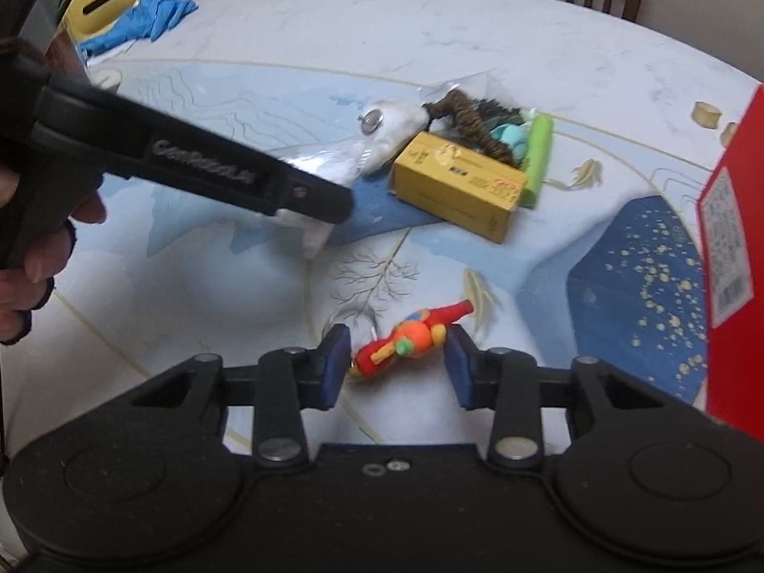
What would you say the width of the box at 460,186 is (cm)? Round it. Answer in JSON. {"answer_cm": 4}
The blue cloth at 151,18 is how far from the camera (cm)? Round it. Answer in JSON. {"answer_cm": 46}
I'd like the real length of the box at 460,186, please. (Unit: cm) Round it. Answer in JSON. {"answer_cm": 7}
